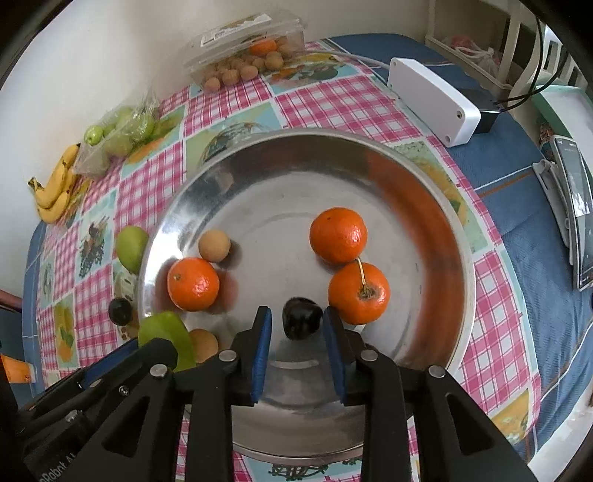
How far away from the viewer does the steel plate @ 437,193 sit? Report lengths in inches. No need to be exact. Leave out the unit.

5

Say how much deeper the spot at pixel 393,87 sits than the spot at pixel 150,359. Report lengths in inches. No need to be exact. Leave out the unit.

4

Compared with the spot at pixel 444,361, is the spot at pixel 363,165 farther from the camera?

Yes

Of the two, the spot at pixel 202,250 and the spot at pixel 113,285, which is closest to the camera?

spot at pixel 202,250

depth of the spot at pixel 358,142
Report lengths in inches. No need to be exact. Leave out the unit.

6

